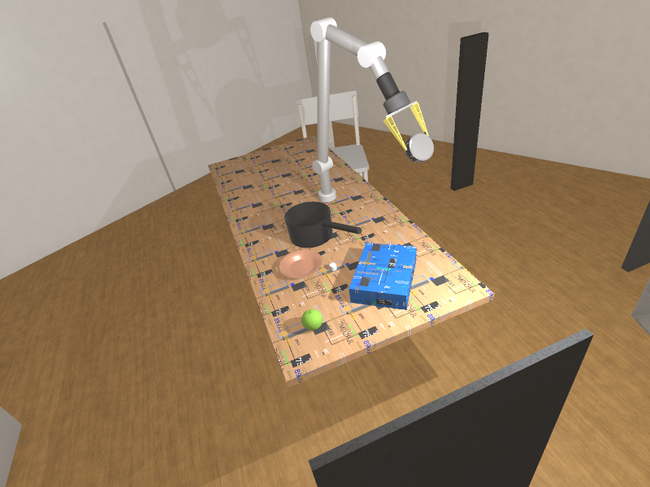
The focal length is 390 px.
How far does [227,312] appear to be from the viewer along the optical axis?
2318mm

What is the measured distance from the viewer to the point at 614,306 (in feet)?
6.46

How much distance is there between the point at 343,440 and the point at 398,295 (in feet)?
2.87

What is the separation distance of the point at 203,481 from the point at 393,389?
0.88 m

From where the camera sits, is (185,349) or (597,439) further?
(185,349)

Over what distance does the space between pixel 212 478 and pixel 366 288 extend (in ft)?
3.62

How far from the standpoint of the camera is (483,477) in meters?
1.08

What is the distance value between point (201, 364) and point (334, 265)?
1.16m

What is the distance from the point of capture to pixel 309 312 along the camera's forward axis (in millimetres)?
1070

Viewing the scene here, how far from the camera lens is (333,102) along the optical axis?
8.826 feet

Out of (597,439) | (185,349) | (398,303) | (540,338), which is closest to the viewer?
(398,303)

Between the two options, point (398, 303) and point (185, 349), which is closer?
point (398, 303)

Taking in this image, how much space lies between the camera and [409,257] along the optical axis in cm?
119.6

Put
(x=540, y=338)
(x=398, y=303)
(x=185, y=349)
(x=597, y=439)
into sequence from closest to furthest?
(x=398, y=303) → (x=597, y=439) → (x=540, y=338) → (x=185, y=349)

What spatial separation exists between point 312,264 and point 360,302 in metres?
0.25

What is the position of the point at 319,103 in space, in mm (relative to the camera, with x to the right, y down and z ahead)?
(-19, -497, 1370)

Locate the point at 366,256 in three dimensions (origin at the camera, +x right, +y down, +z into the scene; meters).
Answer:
(0.133, 0.040, 1.230)

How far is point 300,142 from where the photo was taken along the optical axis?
2217mm

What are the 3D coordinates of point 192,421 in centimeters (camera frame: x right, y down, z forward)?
(-60.8, 82.1, 177.9)

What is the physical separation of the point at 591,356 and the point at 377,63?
1.62 metres

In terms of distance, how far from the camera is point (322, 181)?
1600 mm

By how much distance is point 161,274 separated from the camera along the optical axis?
106.37 inches
